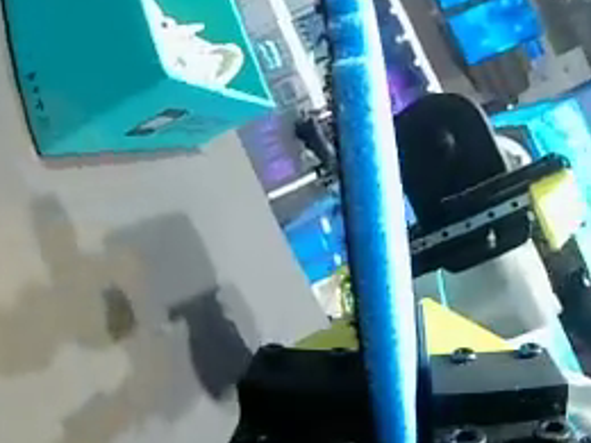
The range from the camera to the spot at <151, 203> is 52.4 cm.
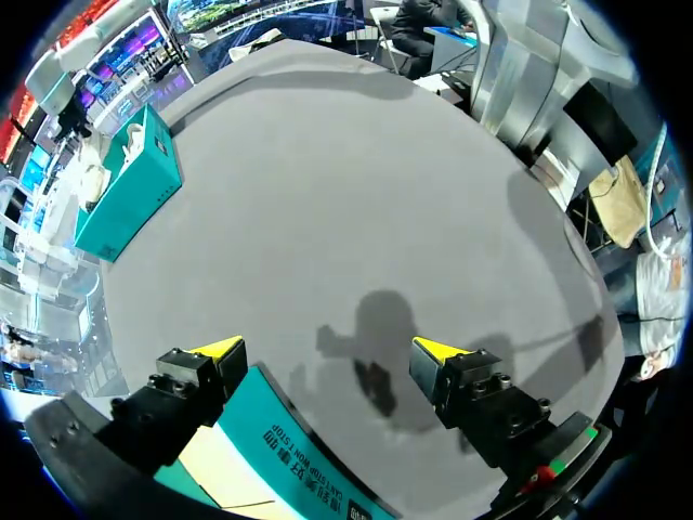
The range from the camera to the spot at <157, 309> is 32.3 cm.
